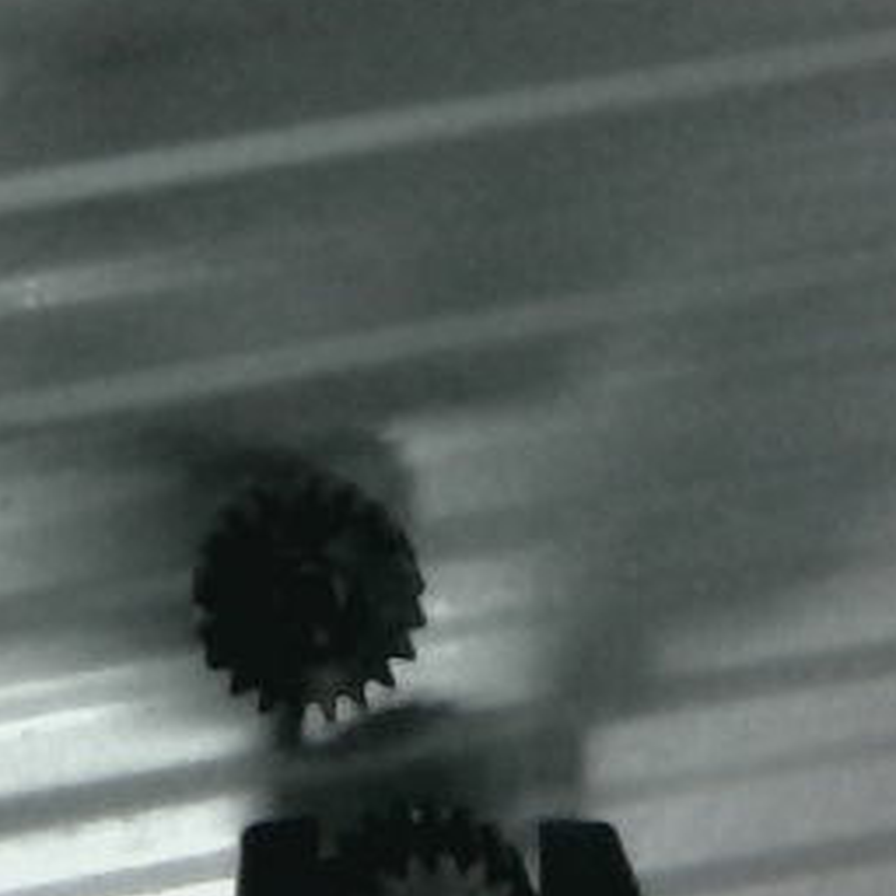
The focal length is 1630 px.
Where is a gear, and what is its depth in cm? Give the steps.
Location: (306, 586)
Endpoints: (269, 483), (342, 702)
Size in pixels = √((342 - 269)² + (702 - 483)²) = 231 px
Physical size ≈ 2.2 cm
Depth = focal length · physical size / size in pixels = 1630 · 2.2 / 231 = 15.5 cm
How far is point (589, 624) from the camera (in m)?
0.162
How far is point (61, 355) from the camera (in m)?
0.155
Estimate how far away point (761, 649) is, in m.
0.164
